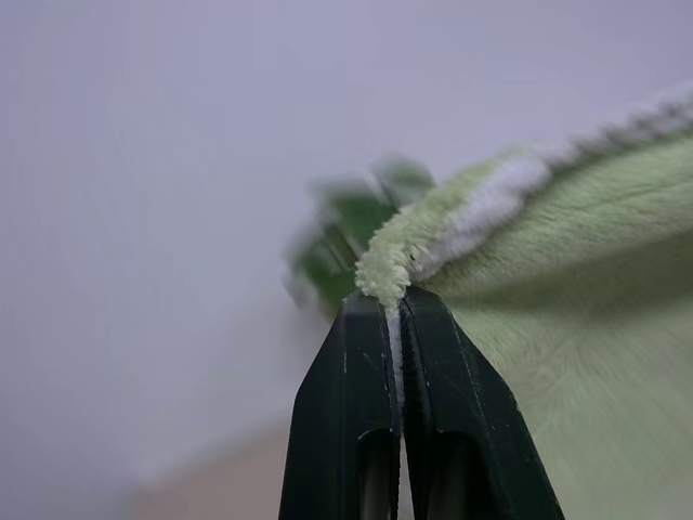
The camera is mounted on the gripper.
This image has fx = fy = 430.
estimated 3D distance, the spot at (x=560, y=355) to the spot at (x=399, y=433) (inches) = 2.7
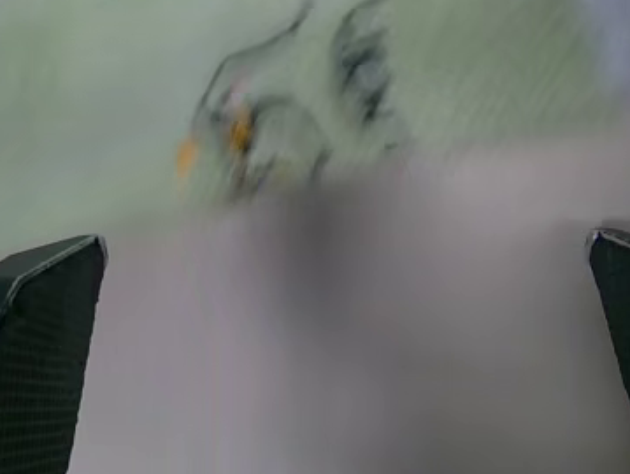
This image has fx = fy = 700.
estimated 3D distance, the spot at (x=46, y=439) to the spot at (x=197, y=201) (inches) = 3.1
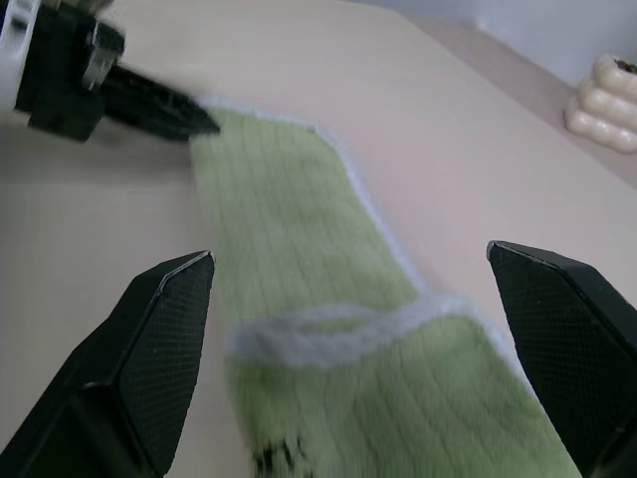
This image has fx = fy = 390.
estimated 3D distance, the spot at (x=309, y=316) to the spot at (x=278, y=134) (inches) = 6.0
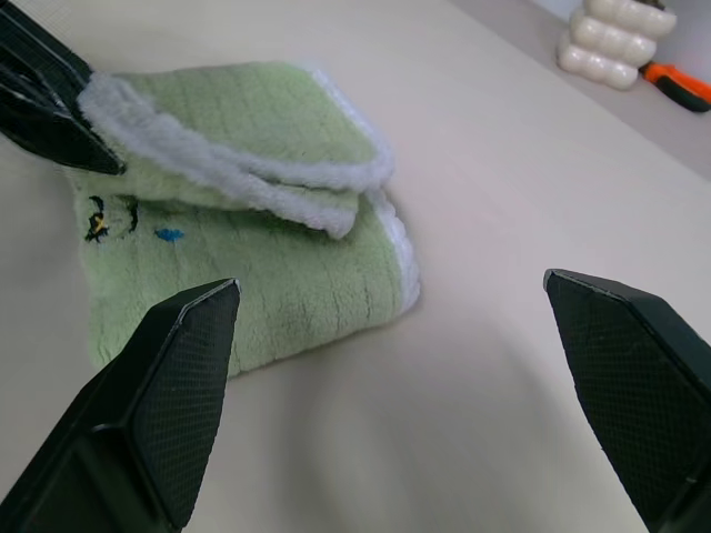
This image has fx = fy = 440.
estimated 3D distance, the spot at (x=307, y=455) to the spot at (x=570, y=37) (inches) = 19.6
